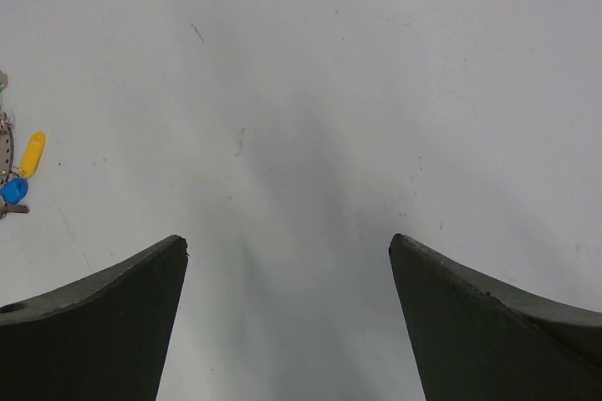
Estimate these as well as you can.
**Lateral shift needed to align the end effector with the yellow-headed key at (37, 144), in cm? Roughly is fine.**
Left 25 centimetres

**In which lateral direction, left or right, does the blue tag at (14, 190) sit relative to the gripper?**
Left

**Camera distance of the blue tag at (14, 190), in cm? Roughly is fine.**
35 centimetres

**Along the line the hand is pointing, how far ahead of the fingertips does the yellow-headed key at (37, 144) lie, in cm? Roughly is fine.**
19 centimetres

